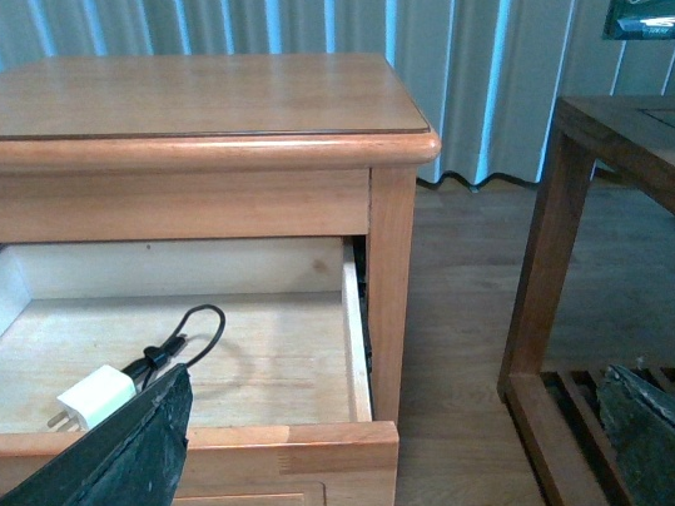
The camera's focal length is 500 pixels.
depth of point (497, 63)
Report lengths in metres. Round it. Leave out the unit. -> 1.42
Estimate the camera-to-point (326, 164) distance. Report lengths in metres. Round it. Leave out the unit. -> 0.38
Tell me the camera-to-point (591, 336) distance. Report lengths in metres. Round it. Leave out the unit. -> 0.93
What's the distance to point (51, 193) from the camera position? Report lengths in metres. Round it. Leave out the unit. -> 0.40
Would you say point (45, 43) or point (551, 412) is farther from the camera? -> point (45, 43)
